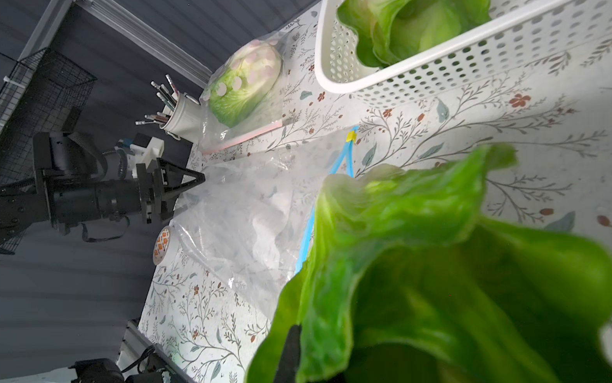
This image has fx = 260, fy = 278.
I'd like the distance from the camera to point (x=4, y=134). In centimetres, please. 56.5 cm.
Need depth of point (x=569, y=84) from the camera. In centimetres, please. 22.1 cm.
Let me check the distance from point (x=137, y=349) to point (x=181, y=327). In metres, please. 0.206 m.
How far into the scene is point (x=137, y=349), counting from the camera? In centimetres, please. 63.1 cm.
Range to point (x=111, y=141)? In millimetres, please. 708 mm.
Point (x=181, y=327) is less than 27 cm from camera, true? No.
